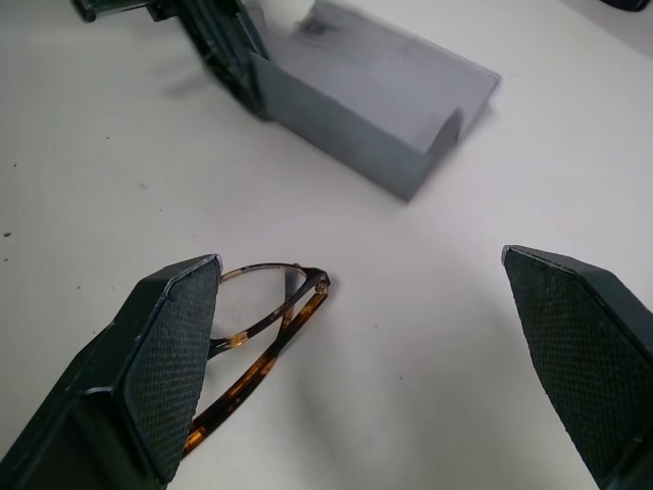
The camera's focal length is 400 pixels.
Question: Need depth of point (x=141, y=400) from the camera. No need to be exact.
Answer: 6cm

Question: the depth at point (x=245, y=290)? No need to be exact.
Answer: 18cm

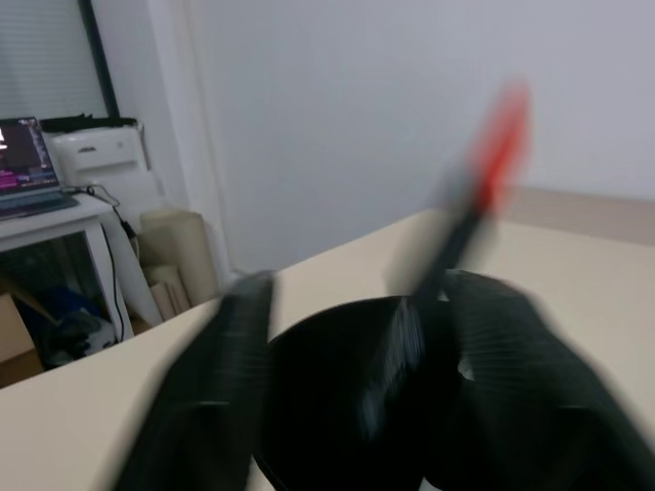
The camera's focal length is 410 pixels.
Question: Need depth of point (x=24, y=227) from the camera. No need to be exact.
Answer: 93cm

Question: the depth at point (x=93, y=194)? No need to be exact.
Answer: 120cm

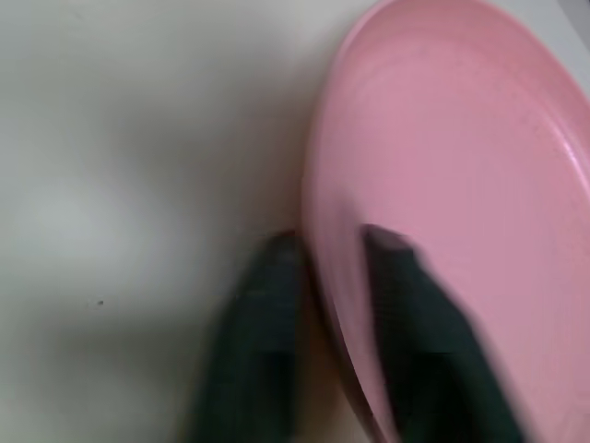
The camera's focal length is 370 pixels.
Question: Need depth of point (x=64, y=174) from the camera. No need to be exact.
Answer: 8cm

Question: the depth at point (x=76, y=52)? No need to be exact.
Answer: 9cm

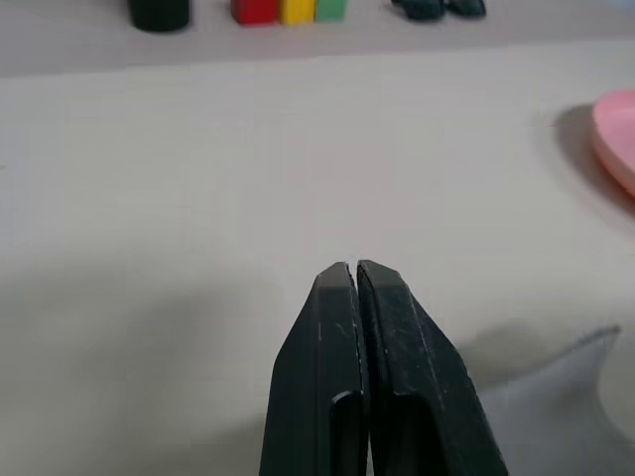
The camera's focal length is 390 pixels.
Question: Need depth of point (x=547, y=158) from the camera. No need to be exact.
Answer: 31cm

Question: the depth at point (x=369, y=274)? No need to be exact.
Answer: 8cm

